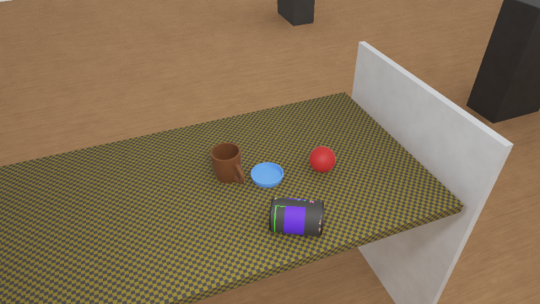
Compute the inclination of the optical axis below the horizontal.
39°.

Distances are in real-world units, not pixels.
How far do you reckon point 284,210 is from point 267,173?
202 millimeters.

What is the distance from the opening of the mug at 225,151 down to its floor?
75 millimeters.

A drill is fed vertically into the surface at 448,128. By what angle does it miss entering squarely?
90°.

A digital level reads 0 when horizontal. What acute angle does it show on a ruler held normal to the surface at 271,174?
90°.

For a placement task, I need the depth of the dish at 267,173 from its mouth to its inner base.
14 millimeters.

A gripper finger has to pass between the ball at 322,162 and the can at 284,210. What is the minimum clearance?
128 millimeters.

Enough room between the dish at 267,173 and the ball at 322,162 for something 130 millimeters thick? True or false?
False.

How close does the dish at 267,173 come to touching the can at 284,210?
80 millimeters.

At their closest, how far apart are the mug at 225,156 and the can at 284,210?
96 millimeters.

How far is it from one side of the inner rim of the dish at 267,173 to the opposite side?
76 millimeters.

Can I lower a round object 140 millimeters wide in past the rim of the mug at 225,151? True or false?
False.

